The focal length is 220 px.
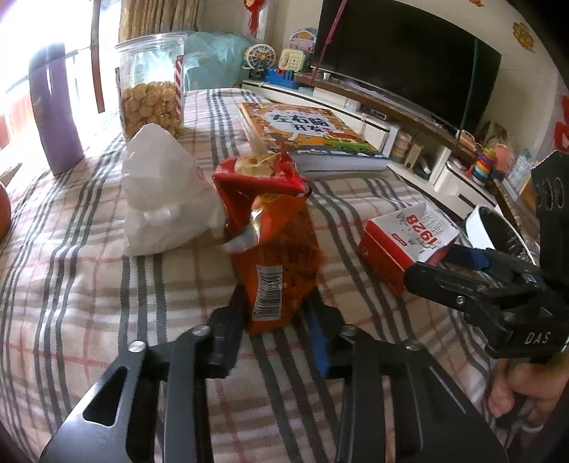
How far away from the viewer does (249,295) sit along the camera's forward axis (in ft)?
0.34

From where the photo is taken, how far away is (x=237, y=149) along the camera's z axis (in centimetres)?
24.6

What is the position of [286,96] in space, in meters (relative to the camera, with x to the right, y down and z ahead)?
(0.087, -0.953, 1.299)

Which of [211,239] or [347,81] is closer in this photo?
[211,239]

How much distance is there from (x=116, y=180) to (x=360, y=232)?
0.809 feet

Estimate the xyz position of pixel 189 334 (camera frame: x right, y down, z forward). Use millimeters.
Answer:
(-32, 38, 73)

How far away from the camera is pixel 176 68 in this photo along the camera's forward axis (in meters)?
0.19

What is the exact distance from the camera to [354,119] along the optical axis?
1133mm

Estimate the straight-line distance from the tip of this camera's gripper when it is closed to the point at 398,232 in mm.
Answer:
93

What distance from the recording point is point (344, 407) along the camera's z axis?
0.04 m

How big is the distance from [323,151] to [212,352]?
0.21 m

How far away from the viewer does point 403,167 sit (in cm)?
114.5

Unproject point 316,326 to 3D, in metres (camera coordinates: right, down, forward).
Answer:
(0.018, 0.038, 0.085)

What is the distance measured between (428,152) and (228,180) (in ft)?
5.07

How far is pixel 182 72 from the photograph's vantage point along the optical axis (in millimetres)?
202

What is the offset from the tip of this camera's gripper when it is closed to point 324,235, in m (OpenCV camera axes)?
(0.038, -0.034, 0.031)

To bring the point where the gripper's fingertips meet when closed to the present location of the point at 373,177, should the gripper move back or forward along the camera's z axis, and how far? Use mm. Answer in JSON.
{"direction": "forward", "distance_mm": 101}

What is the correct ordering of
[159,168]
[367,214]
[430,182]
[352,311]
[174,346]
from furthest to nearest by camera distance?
[430,182] → [367,214] → [352,311] → [159,168] → [174,346]

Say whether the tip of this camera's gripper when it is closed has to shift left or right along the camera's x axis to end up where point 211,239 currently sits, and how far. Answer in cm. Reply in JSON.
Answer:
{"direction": "left", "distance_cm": 4.2}

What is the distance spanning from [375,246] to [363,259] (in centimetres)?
2.1

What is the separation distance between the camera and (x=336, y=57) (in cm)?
106.3

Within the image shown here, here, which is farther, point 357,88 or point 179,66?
point 357,88

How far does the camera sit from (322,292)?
0.13m

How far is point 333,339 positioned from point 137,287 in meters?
0.12

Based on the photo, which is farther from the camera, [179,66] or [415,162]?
[415,162]

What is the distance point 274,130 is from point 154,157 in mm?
164

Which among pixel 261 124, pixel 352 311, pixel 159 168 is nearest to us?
pixel 159 168
